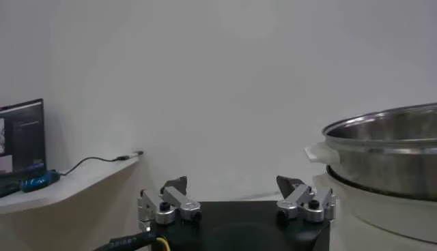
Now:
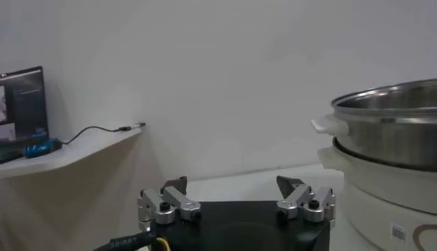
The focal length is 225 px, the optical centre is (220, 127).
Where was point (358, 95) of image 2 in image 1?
[347, 122]
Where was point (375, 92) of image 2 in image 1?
[363, 118]
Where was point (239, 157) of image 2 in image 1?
[237, 184]
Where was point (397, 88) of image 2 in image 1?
[383, 114]
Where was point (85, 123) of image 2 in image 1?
[83, 154]
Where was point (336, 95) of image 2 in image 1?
[327, 123]
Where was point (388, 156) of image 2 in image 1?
[379, 184]
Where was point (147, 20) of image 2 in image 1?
[146, 54]
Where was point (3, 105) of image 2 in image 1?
[1, 137]
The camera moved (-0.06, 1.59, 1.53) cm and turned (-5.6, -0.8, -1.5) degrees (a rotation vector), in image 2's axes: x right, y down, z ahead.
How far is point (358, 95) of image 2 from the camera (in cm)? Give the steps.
Match in image 1: (347, 122)
Lens distortion: small
Corrected for the turn = (347, 122) rotated by (5.6, 0.8, 1.5) degrees = (352, 103)
Parallax in y = 103 - 95 = 8 px, too small to triangulate
Depth by eye ≈ 45.0 cm
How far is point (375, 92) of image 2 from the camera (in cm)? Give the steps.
Match in image 1: (363, 118)
Lens distortion: small
Corrected for the turn = (363, 118) rotated by (5.6, 0.8, 1.5) degrees = (369, 100)
Parallax in y = 100 - 92 = 8 px, too small to triangulate
Depth by eye ≈ 45.1 cm
